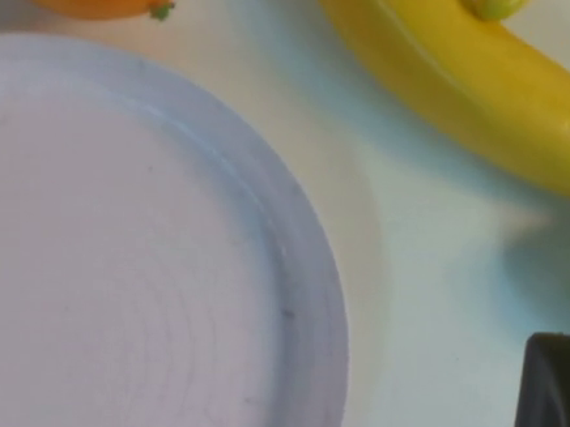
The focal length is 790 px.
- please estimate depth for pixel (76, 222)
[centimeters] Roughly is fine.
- That's 25 cm.
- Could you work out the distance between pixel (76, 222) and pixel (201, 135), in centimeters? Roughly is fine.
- About 5 cm, straight-line.
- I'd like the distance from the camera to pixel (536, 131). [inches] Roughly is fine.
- Pixel (536, 131) sits about 10 in away.
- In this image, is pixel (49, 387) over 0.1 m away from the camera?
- Yes.
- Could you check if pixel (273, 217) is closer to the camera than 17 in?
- Yes.
